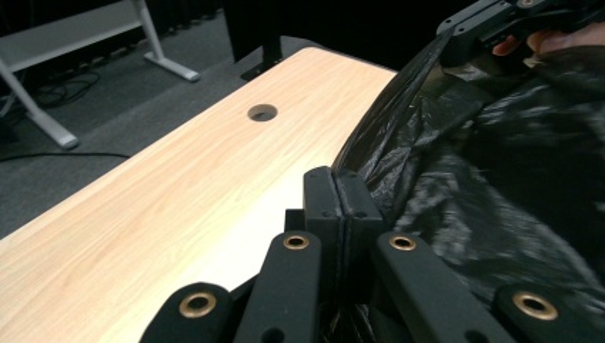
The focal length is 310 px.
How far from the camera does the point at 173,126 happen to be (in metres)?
1.545

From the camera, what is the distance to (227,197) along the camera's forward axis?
1.307 ft

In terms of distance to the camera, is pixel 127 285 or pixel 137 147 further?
pixel 137 147

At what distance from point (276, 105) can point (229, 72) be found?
1492 millimetres

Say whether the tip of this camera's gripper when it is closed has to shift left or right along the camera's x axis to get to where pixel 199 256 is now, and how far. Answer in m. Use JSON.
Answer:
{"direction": "left", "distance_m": 0.124}

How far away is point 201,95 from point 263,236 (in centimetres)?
154.7

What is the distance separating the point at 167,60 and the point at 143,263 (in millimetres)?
1889

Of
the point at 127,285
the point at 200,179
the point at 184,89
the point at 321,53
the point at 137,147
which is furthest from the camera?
the point at 184,89

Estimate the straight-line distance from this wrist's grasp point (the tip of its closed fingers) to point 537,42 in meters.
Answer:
0.181

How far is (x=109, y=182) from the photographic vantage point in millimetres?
422

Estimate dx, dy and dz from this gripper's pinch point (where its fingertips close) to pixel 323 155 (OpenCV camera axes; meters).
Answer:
(0.020, -0.032, 0.337)

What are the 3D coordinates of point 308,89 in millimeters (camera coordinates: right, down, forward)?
(12, -151, 568)

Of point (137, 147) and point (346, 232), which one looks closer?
point (346, 232)

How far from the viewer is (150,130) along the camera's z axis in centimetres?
152.6

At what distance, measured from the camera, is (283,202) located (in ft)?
1.285

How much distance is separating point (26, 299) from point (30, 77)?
202.6 centimetres

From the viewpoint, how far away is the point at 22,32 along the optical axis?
4.995 ft

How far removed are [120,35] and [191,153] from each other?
2.084 metres

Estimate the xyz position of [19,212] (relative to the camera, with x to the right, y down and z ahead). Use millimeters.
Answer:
(-1131, 162, 1226)

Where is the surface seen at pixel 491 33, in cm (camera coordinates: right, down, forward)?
(10.9, -7.9, 17.7)

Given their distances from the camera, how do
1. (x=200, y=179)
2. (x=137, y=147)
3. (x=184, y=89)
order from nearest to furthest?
(x=200, y=179) < (x=137, y=147) < (x=184, y=89)

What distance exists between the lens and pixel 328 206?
8.7 cm

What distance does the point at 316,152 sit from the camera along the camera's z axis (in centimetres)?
45.3

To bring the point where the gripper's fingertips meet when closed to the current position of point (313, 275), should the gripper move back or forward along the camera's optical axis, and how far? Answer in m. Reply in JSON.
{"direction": "back", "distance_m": 0.052}

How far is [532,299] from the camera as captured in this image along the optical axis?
2.21 inches

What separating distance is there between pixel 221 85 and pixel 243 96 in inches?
52.60
